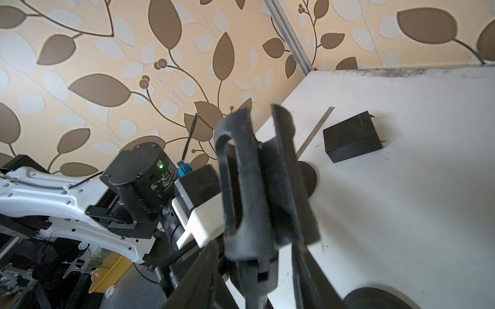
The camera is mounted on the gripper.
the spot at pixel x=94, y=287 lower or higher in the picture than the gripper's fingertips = lower
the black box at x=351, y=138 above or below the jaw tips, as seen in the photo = above
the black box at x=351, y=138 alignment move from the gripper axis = 20.4 cm right, 5.1 cm down
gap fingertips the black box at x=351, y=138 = 34.3 cm
